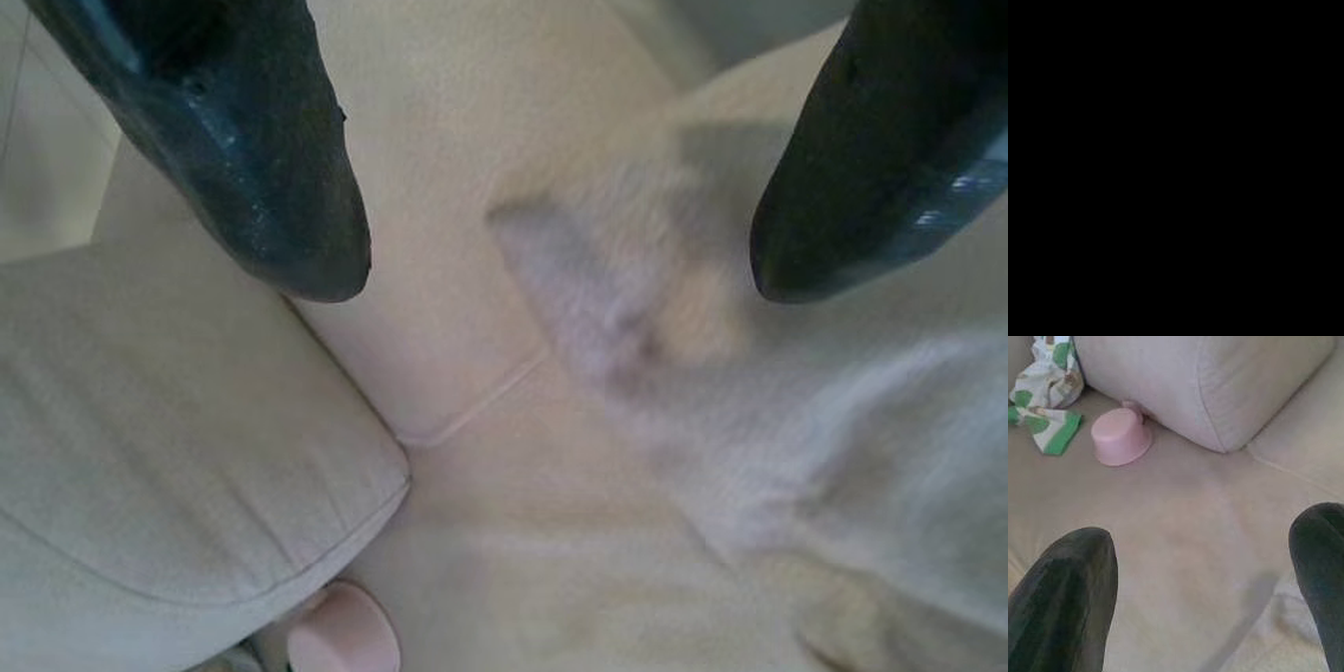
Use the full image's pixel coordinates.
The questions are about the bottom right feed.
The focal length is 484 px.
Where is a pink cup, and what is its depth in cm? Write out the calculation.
Pixel: (1122, 437)
Edge pixels: (1094, 444), (1145, 426)
Size in the image = √((1145 - 1094)² + (444 - 426)²) = 54 px
Real size ≈ 6.9 cm
Distance = focal length × real size / size in the image = 484 × 6.9 / 54 = 61.8 cm
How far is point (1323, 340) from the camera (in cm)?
54.2
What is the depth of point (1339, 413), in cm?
52.2
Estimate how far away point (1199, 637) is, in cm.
43.8
